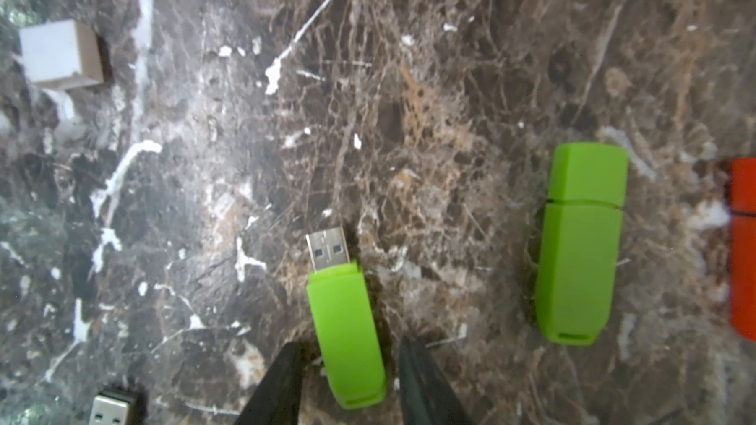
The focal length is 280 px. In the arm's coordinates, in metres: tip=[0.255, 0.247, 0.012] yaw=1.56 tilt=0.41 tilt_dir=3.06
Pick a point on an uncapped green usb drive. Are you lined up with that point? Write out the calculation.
Uncapped green usb drive: at (344, 323)
Spot straight below the gripper: (354, 354)
Offset right in the image ≈ -0.003 m
Offset up in the image ≈ 0.013 m
Image right, in the arm's axes = (cos(yaw), sin(yaw)) = (cos(1.56), sin(1.56)) = (0.011, 1.000)
Image up, in the arm's axes = (-sin(yaw), cos(yaw)) = (-1.000, 0.011)
Move = offset right · image right + offset up · image up = -0.003 · (0.011, 1.000) + 0.013 · (-1.000, 0.011) = (-0.013, -0.003) m
Goal = tip + move = (0.255, 0.247) + (-0.013, -0.003) = (0.242, 0.244) m
Distance to move = √((-0.013)² + (-0.003)²) = 0.013 m
Lined up (within 0.02 m)? 0.013 < 0.02, so yes
